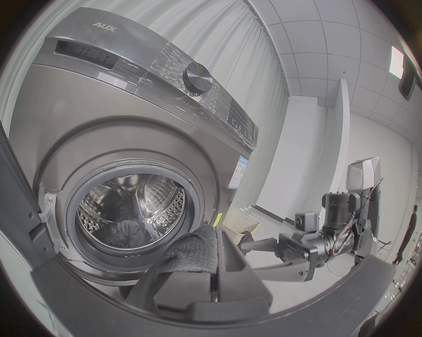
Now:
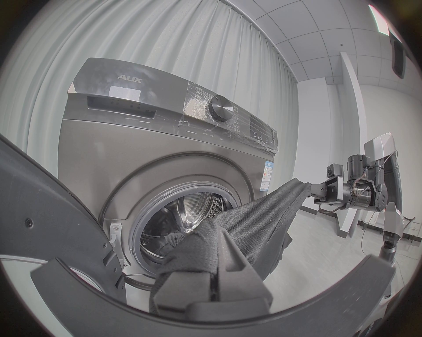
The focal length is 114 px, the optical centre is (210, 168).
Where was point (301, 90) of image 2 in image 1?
[291, 103]
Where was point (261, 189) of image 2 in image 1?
[230, 186]
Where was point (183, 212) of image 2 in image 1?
[143, 199]
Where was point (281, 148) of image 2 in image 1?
[259, 150]
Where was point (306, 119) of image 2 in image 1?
[289, 131]
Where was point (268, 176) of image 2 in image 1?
[240, 173]
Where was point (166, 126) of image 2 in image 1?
[125, 81]
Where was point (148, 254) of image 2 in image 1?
[92, 240]
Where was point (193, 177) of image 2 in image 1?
[146, 152]
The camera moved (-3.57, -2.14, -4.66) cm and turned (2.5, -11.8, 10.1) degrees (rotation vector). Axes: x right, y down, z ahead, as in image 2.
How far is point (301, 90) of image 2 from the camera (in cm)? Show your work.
Same point in image 1: (291, 103)
Lens distortion: too large to triangulate
Depth: about 184.2 cm
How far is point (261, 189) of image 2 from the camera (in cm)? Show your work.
Same point in image 1: (230, 186)
Lens distortion: small
Without the rotation = (230, 186) rotated by (-2.5, 11.8, -10.1) degrees = (259, 186)
Disparity in y = 186 - 189 = -3 px, too small to triangulate
Depth: about 38.7 cm
